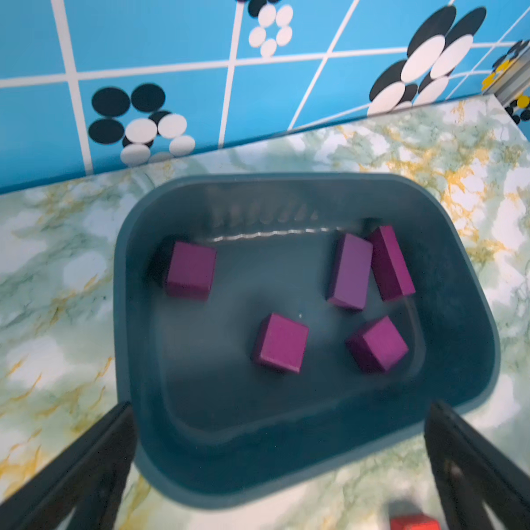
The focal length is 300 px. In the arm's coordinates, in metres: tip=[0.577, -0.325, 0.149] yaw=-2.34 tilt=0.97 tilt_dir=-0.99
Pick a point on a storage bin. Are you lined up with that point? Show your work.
Storage bin: at (479, 322)
Going straight down, the gripper lands at: (220, 412)
Offset right in the picture ≈ 0.178 m
Offset up in the picture ≈ 0.056 m
Picture right, in the arm's axes = (cos(yaw), sin(yaw)) = (cos(-2.34), sin(-2.34)) = (-0.696, -0.718)
Picture up, in the arm's axes = (-sin(yaw), cos(yaw)) = (0.718, -0.696)
Move = offset right · picture right + offset up · picture up = 0.178 · (-0.696, -0.718) + 0.056 · (0.718, -0.696) = (-0.084, -0.167) m
New position = tip + move = (0.577, -0.325) + (-0.084, -0.167) = (0.493, -0.492) m
Length of the move = √((-0.084)² + (-0.167)²) = 0.187 m
Lined up (within 0.02 m)? 0.187 ≥ 0.02, so no
